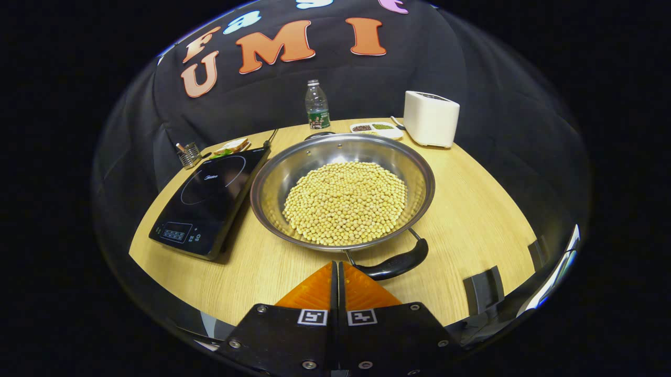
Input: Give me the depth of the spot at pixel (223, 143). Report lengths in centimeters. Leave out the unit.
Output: 64.0
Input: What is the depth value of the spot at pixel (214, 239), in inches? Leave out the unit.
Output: 6.7
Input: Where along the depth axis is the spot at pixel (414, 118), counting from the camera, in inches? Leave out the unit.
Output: 15.5
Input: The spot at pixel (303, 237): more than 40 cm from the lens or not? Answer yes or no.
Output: No
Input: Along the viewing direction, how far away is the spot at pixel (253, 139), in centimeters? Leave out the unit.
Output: 59.8
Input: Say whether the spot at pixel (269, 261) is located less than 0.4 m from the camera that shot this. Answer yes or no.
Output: Yes
